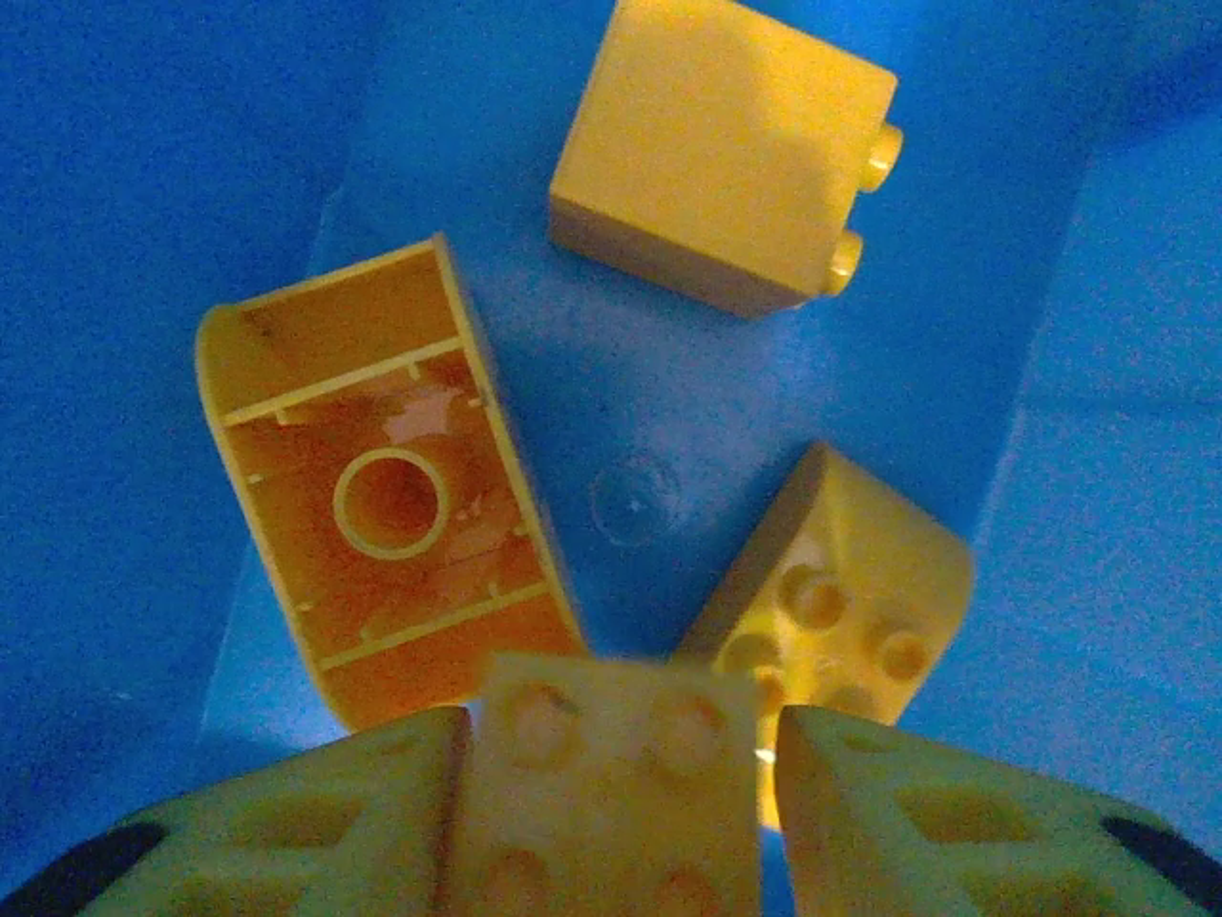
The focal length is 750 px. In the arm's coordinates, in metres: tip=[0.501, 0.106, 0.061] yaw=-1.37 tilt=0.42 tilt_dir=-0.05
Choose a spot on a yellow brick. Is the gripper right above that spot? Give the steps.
Yellow brick: at (602, 791)
Where the gripper would land: (624, 743)
Offset right in the image ≈ -0.005 m
Offset up in the image ≈ 0.004 m
Image right, in the arm's axes = (cos(yaw), sin(yaw)) = (cos(-1.37), sin(-1.37)) = (0.199, -0.980)
Image up, in the arm's axes = (-sin(yaw), cos(yaw)) = (0.980, 0.199)
Move = offset right * image right + offset up * image up = -0.005 * (0.199, -0.980) + 0.004 * (0.980, 0.199) = (0.003, 0.006) m
Target = tip + move = (0.501, 0.106) + (0.003, 0.006) = (0.504, 0.112) m
Length of the move = sqrt(0.003^2 + 0.006^2) = 0.007 m
Lined up (within 0.02 m)? 0.007 < 0.02, so yes
